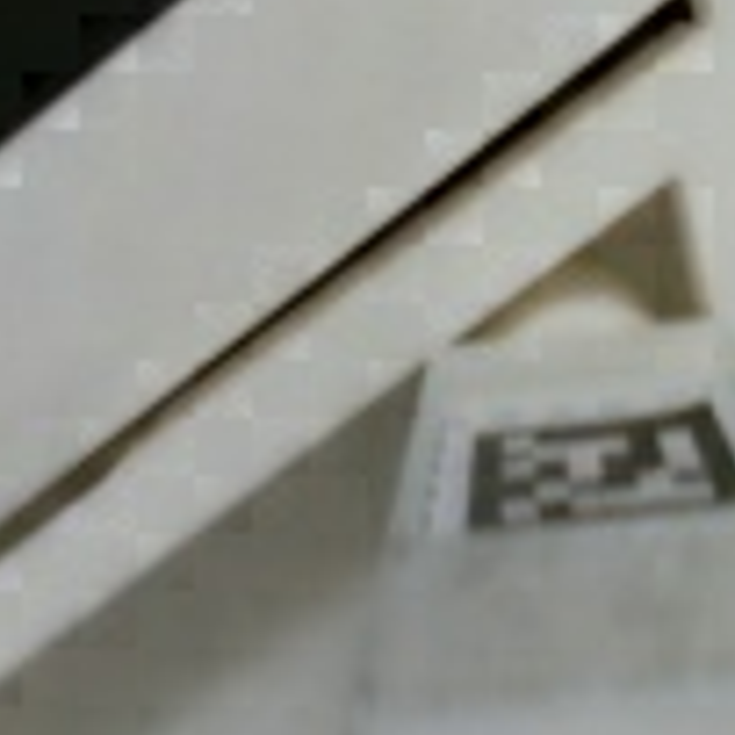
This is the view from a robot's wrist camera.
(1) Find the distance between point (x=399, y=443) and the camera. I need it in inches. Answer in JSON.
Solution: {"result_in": 5.7}
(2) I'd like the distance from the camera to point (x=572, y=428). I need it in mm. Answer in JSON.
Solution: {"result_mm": 84}
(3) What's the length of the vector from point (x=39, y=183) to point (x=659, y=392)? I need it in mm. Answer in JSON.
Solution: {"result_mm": 69}
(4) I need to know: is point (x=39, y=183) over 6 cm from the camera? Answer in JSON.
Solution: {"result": true}
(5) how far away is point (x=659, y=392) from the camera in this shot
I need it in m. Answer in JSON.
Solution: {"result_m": 0.087}
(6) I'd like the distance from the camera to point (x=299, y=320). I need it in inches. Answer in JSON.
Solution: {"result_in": 4.9}
